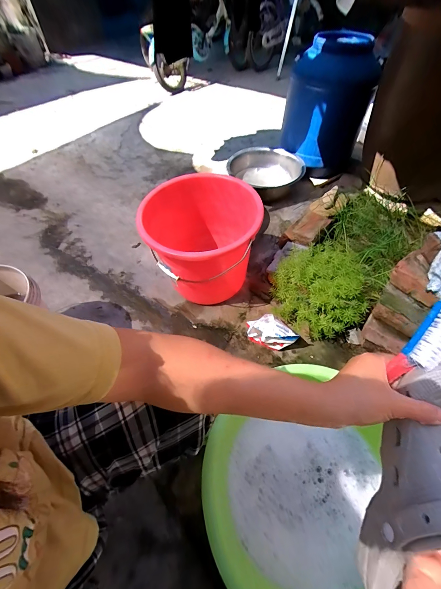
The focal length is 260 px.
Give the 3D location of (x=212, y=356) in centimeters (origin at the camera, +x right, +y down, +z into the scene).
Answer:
(-0.9, 6.6, 28.6)

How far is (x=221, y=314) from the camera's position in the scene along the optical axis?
95.5 centimetres

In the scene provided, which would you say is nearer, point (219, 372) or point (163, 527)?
point (219, 372)

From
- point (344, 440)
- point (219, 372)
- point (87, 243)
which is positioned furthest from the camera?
point (87, 243)

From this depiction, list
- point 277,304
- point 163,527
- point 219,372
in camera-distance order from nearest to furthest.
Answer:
1. point 219,372
2. point 163,527
3. point 277,304

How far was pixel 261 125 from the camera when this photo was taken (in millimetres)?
2088

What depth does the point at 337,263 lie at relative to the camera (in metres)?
0.78

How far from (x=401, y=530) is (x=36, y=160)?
227.0 cm

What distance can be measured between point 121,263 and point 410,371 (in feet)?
3.59

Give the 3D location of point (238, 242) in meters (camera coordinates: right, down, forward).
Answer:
(0.048, -0.137, 0.695)

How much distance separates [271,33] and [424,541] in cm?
260.0

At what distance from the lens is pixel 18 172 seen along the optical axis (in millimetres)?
1721

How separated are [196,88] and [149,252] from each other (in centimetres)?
168.6

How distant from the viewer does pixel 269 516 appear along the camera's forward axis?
565mm

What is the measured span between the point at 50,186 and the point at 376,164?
1.83 metres

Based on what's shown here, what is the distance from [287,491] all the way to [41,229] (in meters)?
1.52

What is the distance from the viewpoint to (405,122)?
105.2cm

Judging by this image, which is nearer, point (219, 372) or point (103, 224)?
point (219, 372)

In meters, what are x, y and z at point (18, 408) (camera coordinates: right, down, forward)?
(-0.155, 0.087, 0.202)

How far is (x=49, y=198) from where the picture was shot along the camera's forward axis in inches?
61.96

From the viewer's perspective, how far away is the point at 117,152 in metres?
1.82

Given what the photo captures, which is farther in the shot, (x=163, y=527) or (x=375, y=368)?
(x=163, y=527)

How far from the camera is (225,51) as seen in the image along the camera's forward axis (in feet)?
5.98
